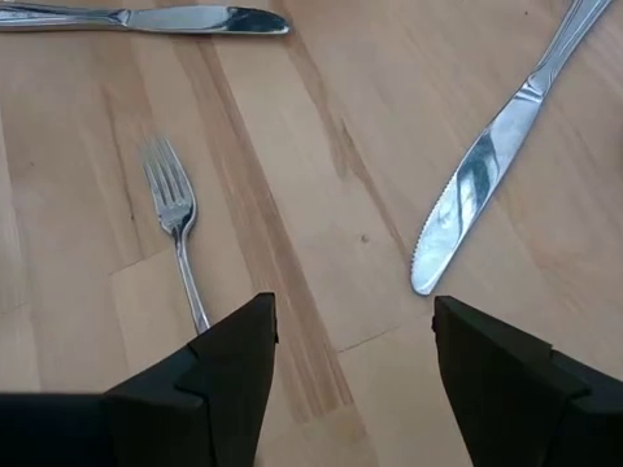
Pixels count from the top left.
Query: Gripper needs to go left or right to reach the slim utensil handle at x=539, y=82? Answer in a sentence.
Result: The lateral correction needed for the slim utensil handle at x=539, y=82 is to the right.
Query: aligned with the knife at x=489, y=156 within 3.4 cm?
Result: no
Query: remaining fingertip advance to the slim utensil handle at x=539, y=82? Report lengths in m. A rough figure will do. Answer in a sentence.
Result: Moving straight along its axis, the tool tip reaches the level of the slim utensil handle at x=539, y=82 after 0.12 m.
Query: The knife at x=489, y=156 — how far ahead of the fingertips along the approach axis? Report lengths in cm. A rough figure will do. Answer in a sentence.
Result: In the pointing direction, the distance still to close between the jaws and the knife at x=489, y=156 is 10 cm.
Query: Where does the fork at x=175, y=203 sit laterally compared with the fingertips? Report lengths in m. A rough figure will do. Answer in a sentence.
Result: In the left-right direction, the fork at x=175, y=203 is displaced from the claw by 0.08 m to the left.
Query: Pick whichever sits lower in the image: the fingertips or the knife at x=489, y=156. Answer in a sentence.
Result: The fingertips are lower in the image.
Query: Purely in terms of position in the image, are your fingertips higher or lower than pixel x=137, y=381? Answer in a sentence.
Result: The fingertips are higher in the image.
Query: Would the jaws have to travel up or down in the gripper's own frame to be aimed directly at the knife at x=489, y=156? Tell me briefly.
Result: Go up.
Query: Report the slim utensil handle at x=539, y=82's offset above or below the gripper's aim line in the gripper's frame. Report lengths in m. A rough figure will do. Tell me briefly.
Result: Go 0.05 m up.
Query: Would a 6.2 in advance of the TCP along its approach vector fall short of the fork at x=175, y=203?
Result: no
